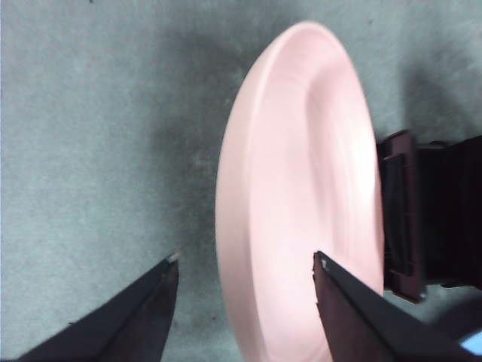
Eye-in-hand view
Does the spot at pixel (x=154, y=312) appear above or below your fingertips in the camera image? below
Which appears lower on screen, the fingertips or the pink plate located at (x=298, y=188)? the fingertips
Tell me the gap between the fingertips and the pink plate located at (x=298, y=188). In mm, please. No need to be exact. 115 millimetres
